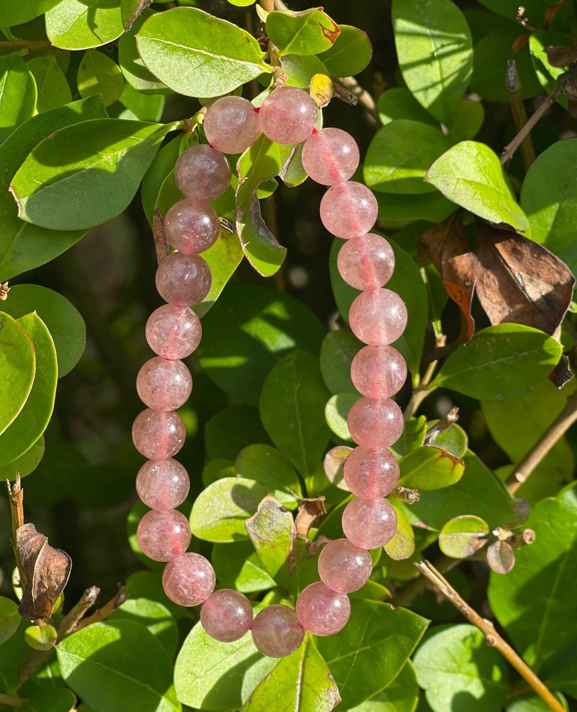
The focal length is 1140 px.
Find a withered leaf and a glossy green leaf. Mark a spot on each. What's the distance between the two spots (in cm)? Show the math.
Withered leaf: at (40, 572), depth ≈ 15.9 cm
Glossy green leaf: at (85, 173), depth ≈ 16.4 cm
Difference across the image ≈ 5.7 cm
Depth difference = 16.4 - 15.9 = 0.5 cm
Total distance = sqrt(difference across the image^2 + depth difference^2) = sqrt(5.7^2 + 0.5^2) = 5.7 cm
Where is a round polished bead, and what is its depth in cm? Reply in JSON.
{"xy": [378, 317], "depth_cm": 16.4}
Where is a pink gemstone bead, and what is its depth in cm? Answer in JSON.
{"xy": [287, 115], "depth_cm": 15.2}
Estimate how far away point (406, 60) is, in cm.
18.8
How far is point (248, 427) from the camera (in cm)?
20.5
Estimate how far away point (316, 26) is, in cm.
15.5
